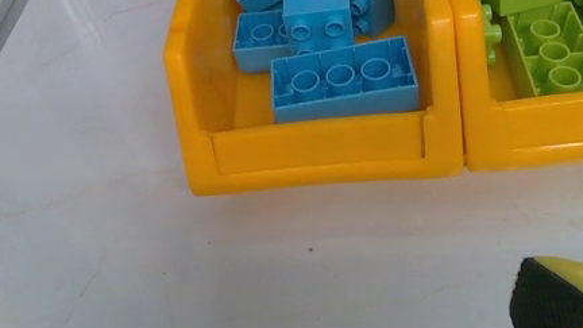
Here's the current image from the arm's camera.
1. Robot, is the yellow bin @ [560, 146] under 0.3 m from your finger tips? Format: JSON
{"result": true}
